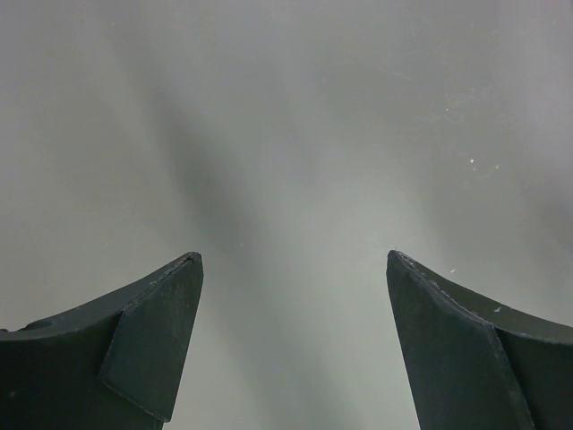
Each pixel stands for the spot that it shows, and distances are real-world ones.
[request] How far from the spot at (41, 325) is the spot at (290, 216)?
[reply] Looks like 221 mm.
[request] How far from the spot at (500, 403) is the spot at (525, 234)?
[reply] Looks like 270 mm.
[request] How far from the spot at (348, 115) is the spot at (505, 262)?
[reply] Looks like 182 mm.
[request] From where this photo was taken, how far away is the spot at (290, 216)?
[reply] Estimated at 288 mm.
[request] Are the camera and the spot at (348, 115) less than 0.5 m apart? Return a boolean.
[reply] true
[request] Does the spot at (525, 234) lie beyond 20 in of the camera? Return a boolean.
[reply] false
